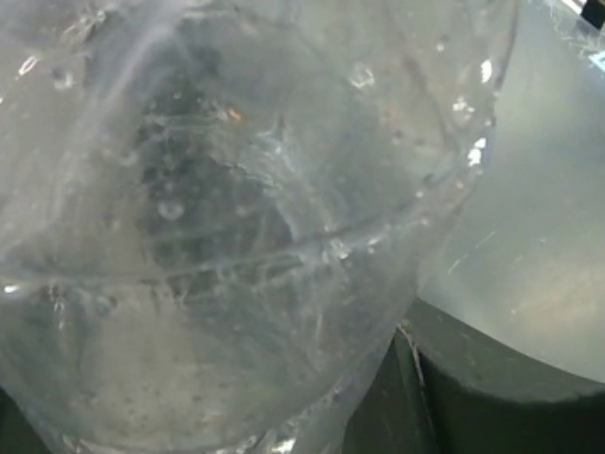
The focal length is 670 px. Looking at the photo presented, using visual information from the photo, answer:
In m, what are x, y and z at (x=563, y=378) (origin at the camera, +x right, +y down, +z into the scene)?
(0.029, 0.017, 0.079)

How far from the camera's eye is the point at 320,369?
2.46 inches

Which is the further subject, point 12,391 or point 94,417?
point 12,391

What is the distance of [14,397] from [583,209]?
0.553 m

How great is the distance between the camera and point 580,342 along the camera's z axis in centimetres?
49.3

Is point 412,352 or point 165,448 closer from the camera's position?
point 165,448

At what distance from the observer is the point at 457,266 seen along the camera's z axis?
0.522 metres

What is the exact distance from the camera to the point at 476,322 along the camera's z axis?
19.46 inches

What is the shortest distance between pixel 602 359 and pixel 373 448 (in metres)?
0.428

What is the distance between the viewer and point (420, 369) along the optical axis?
0.086m

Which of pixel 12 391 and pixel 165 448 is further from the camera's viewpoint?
pixel 12 391

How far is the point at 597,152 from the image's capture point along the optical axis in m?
0.611

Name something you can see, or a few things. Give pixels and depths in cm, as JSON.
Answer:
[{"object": "bottle", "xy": [174, 187], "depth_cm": 5.6}]

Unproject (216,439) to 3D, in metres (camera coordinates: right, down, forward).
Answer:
(-0.008, 0.019, 0.060)

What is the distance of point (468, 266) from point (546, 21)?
1.132ft

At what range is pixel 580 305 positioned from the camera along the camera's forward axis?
511mm

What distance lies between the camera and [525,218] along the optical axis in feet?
1.825
